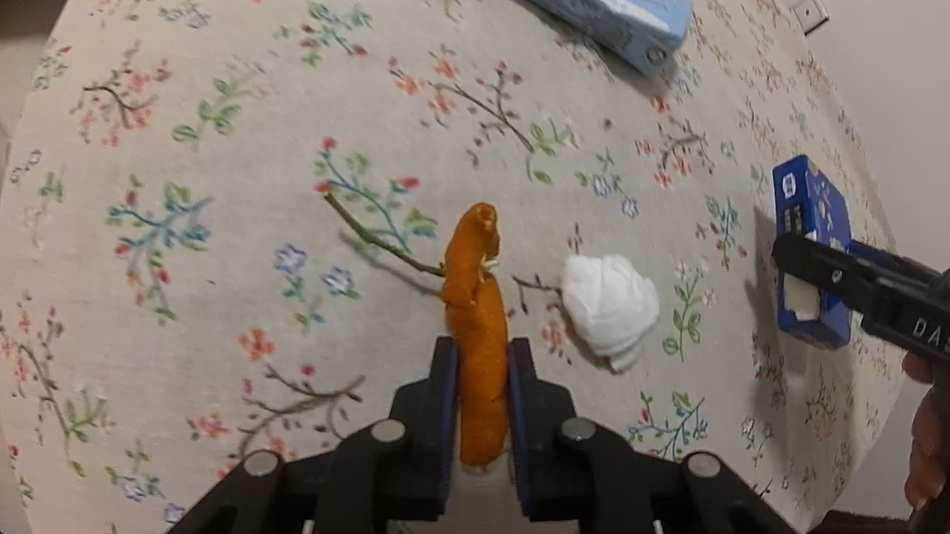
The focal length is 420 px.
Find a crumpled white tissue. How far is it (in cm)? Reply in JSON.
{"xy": [609, 311], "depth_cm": 13.0}
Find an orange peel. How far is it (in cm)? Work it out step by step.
Pixel: (476, 311)
Edge pixels: (452, 338), (507, 333)
Span in the image = √((507 − 452)² + (338 − 333)²) = 55 px
True span ≈ 1.6 cm
Depth = focal length × true span / span in the image = 420 × 1.6 / 55 = 12.2 cm
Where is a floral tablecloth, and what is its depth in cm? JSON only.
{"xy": [229, 163], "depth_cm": 12.5}
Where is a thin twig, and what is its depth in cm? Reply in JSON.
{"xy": [377, 242], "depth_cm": 13.4}
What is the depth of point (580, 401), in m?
0.140
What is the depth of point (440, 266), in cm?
13.9
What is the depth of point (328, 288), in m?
0.125
